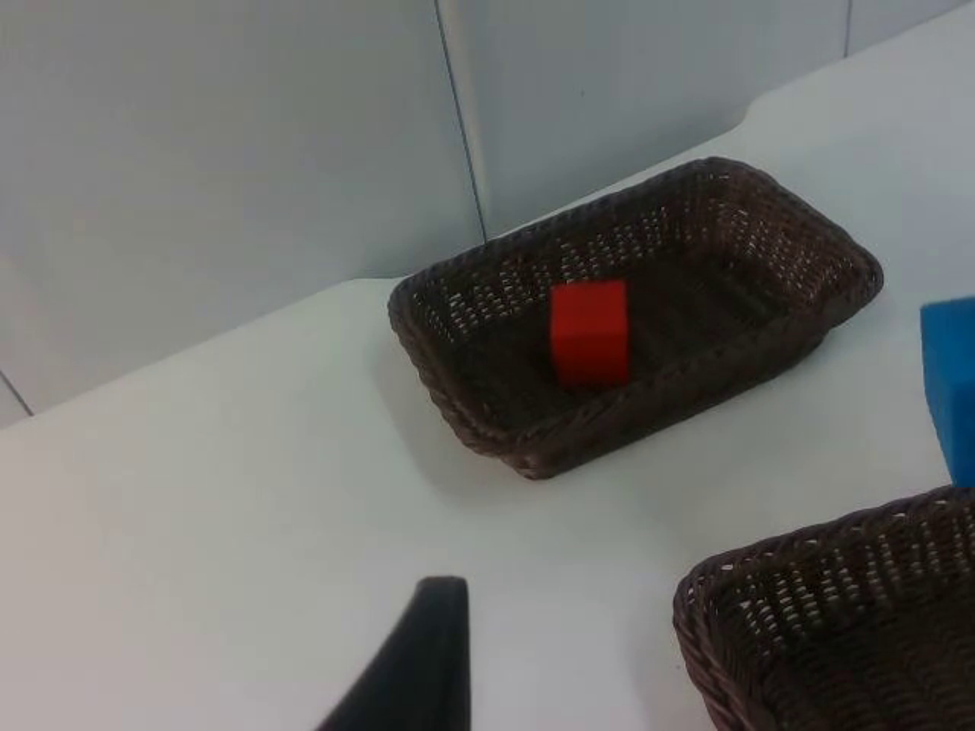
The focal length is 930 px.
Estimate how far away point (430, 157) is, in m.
0.761
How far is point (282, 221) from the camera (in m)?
0.731
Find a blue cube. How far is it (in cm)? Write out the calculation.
Location: (951, 383)
Edge pixels: (947, 302), (947, 468)
Size in pixels = 468 - 302 = 166 px
Actual size ≈ 6.2 cm
Depth = focal length · actual size / size in pixels = 930 · 6.2 / 166 = 34.7 cm
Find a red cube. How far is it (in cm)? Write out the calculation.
Location: (588, 329)
Edge pixels: (587, 280), (592, 388)
Size in pixels = √((592 - 587)² + (388 - 280)²) = 108 px
Actual size ≈ 7.3 cm
Depth = focal length · actual size / size in pixels = 930 · 7.3 / 108 = 62.9 cm
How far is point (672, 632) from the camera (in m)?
0.516
